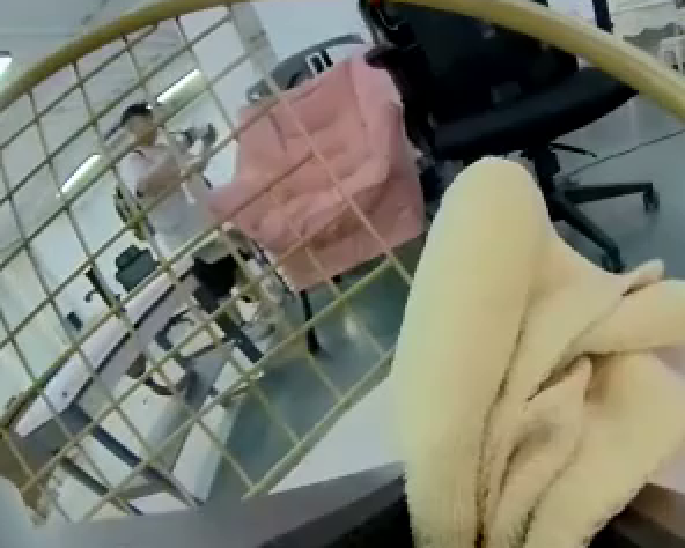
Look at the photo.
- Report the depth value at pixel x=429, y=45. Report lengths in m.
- 0.990 m
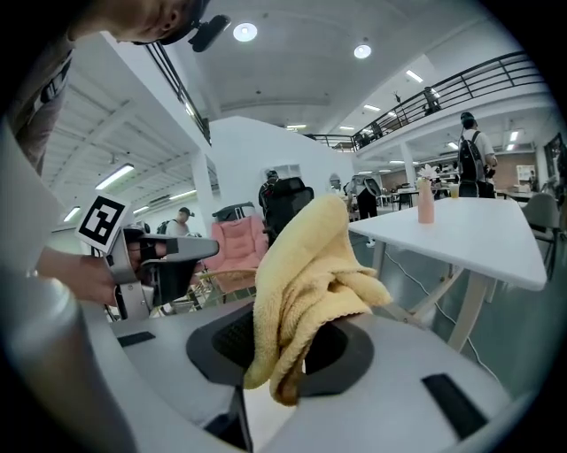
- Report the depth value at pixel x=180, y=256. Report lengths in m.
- 0.144 m
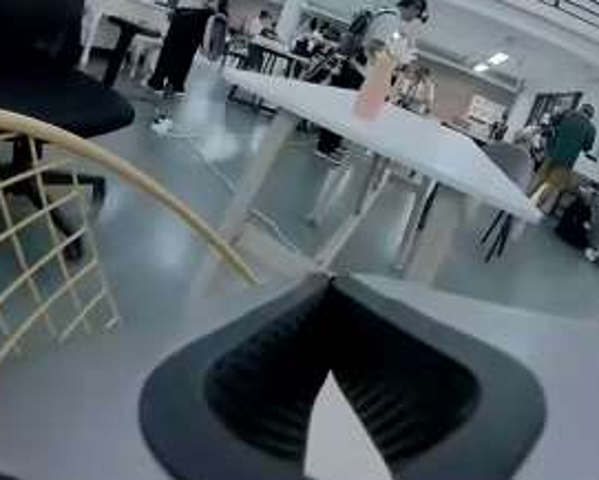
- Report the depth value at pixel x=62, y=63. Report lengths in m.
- 0.958 m
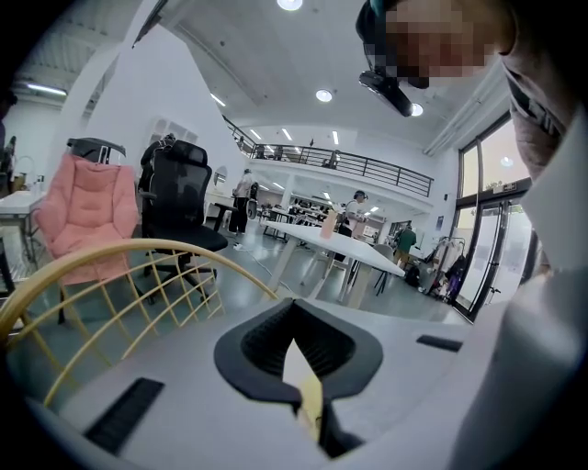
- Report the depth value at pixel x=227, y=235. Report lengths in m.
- 2.811 m
